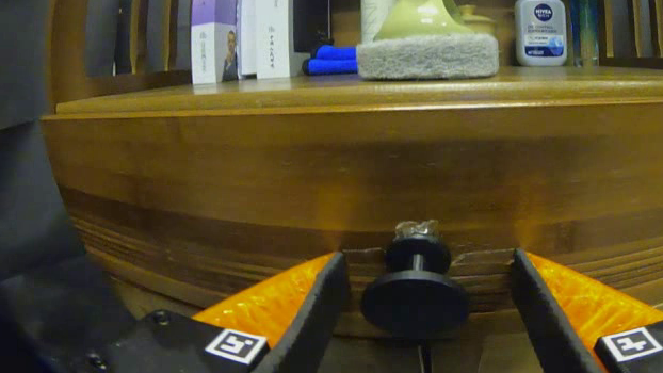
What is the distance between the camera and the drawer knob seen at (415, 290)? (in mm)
121 millimetres

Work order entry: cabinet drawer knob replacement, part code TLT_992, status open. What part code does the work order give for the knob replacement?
The part code is TLT_992.

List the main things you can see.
Wooden drawer front, black knob, gripper fingers, boxes, blue item, grey fuzzy pad, Nivea bottle

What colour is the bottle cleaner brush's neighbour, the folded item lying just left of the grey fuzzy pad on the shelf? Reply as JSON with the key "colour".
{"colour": "blue"}

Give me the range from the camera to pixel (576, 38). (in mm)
305 millimetres

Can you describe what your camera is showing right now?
My gripper's two orange-and-black fingers are on either side of a black knob on a wooden drawer front, with boxes, a bottle and other items on the surface above.

